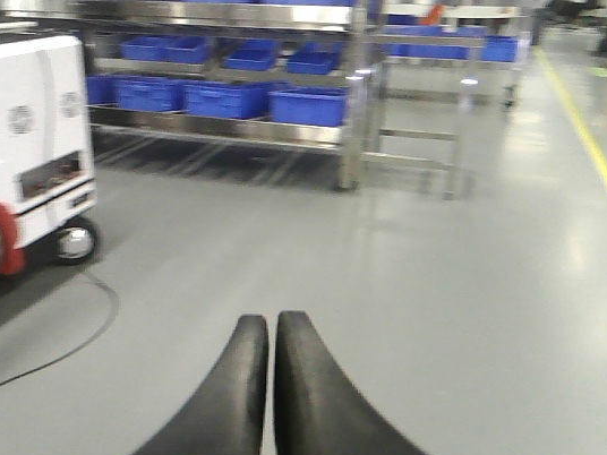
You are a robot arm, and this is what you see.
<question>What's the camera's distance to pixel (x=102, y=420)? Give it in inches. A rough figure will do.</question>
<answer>About 55in</answer>
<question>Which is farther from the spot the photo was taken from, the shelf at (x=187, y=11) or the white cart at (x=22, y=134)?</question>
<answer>The shelf</answer>
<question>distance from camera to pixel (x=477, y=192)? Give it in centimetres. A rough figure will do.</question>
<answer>About 298cm</answer>
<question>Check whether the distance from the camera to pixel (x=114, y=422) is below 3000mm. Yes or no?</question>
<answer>Yes</answer>
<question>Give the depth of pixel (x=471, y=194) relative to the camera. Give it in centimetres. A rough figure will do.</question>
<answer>About 296cm</answer>
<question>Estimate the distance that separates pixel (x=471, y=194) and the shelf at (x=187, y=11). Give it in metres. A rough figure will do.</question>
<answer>About 1.70m</answer>
